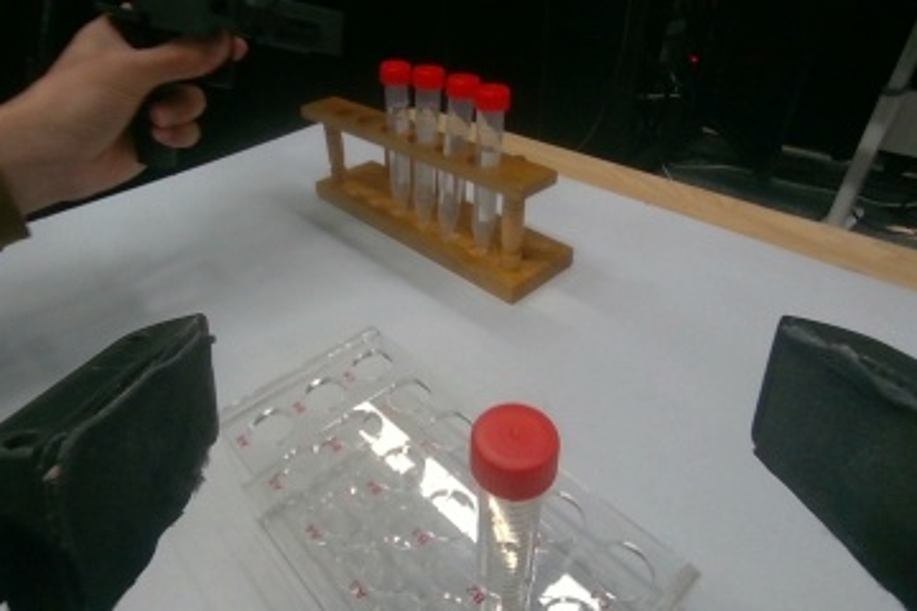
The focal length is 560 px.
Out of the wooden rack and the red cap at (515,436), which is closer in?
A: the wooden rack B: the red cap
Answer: B
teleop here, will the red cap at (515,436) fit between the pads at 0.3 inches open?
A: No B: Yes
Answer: A
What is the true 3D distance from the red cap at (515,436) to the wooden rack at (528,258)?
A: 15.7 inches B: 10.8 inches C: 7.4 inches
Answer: B
